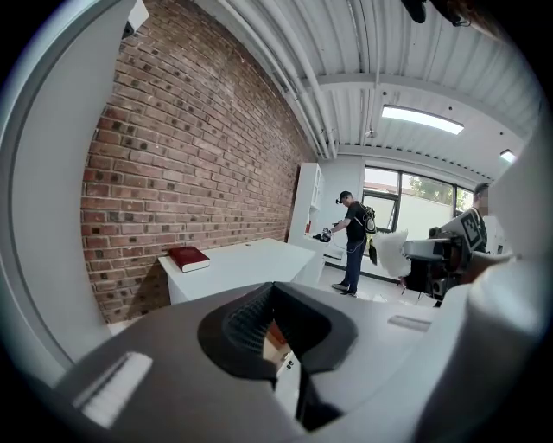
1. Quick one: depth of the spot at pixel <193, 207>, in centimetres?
74.5
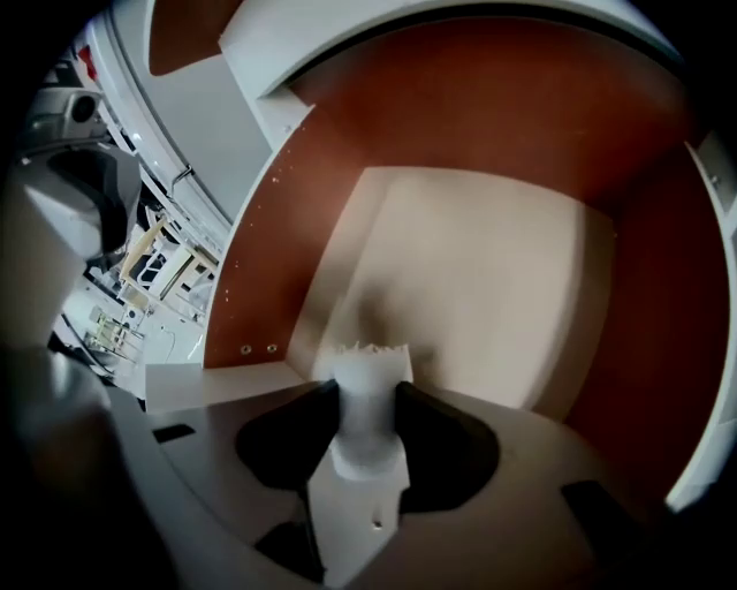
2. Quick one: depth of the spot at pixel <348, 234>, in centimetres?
17.9
